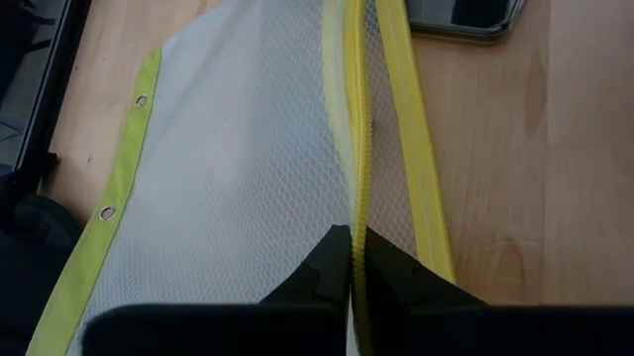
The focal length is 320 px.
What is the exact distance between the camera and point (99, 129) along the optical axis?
330 mm

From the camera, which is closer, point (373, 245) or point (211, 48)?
point (373, 245)

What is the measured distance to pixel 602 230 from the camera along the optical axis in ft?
0.45

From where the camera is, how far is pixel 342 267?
73 millimetres

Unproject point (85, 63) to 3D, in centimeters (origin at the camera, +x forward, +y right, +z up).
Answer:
(37.4, -27.5, 13.8)

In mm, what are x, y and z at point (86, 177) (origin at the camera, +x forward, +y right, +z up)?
(322, -236, 4)

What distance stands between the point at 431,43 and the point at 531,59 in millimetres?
54

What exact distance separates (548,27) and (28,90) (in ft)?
1.71

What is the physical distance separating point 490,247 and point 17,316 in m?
0.31

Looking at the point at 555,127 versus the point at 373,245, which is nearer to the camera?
the point at 373,245

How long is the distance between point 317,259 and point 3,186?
39.5cm

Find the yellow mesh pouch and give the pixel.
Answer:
(238, 169)

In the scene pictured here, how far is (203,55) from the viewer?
0.27m

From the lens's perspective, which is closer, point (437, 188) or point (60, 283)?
point (437, 188)

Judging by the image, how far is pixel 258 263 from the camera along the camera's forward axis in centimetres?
19.5

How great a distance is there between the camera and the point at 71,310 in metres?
0.22

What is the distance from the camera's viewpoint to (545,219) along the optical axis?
0.479 ft

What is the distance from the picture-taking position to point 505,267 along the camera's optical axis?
14.9 centimetres
